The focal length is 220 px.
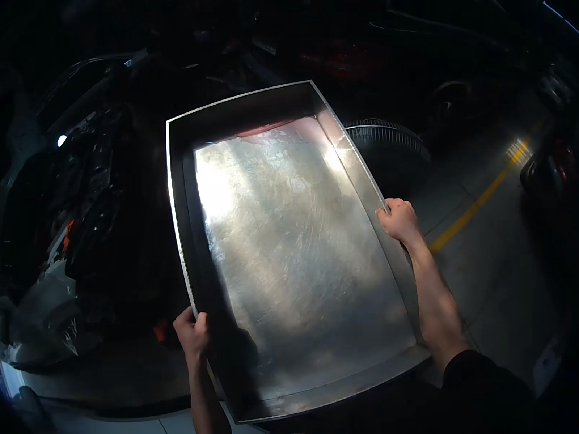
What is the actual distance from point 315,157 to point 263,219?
23.2 centimetres

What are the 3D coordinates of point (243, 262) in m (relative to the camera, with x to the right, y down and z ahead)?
(-0.111, 0.111, 0.528)

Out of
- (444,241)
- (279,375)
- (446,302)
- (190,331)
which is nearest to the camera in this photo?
(446,302)

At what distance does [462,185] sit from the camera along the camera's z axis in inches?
58.57

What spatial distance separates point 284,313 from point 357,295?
17.4 cm

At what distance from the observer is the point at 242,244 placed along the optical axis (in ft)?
1.787

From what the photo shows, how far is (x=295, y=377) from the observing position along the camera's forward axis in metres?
0.416

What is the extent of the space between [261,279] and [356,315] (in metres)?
0.241

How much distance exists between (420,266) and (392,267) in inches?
5.17

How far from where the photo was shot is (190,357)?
33.6cm

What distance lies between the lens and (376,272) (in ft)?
1.626

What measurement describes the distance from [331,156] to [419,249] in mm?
369

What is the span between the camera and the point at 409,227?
0.384m

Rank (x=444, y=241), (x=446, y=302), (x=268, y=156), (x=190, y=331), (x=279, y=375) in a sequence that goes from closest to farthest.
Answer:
(x=446, y=302) → (x=190, y=331) → (x=279, y=375) → (x=268, y=156) → (x=444, y=241)

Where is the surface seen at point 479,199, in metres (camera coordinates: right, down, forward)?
(1.777, -0.151, 1.519)

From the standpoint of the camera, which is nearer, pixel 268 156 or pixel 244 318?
pixel 244 318

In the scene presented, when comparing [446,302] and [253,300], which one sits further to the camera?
[253,300]

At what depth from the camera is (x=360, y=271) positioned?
502mm

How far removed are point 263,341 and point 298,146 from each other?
0.535 m

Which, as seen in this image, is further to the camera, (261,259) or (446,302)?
(261,259)

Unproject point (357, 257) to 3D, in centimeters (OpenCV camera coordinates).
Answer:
(16.5, 9.8, 51.6)

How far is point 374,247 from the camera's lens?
0.519 meters

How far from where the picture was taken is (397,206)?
40.8cm
